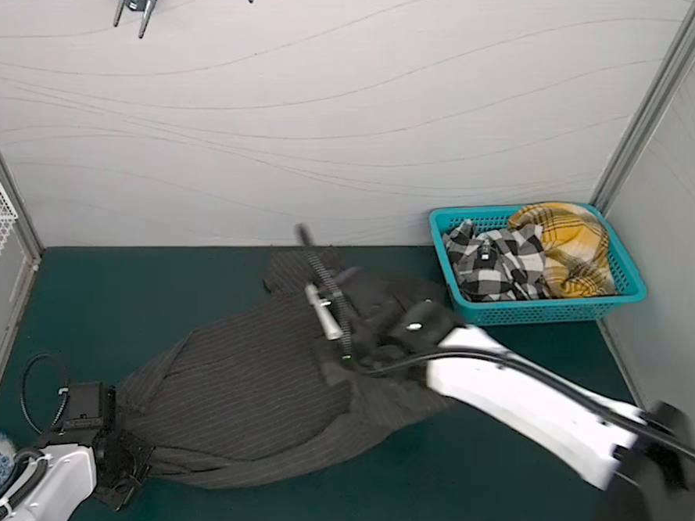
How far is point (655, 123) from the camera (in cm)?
102.5
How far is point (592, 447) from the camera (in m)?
0.468
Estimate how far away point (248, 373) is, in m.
1.031
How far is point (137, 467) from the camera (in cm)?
81.3
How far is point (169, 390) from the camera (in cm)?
99.5
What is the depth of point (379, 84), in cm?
98.5
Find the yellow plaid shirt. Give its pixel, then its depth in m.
(581, 264), 1.088 m
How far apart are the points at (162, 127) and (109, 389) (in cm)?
52.3
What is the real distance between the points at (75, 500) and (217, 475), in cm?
33.6
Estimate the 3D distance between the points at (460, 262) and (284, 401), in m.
0.436
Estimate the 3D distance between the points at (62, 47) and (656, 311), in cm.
113.2
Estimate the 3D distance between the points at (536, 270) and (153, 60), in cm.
79.1
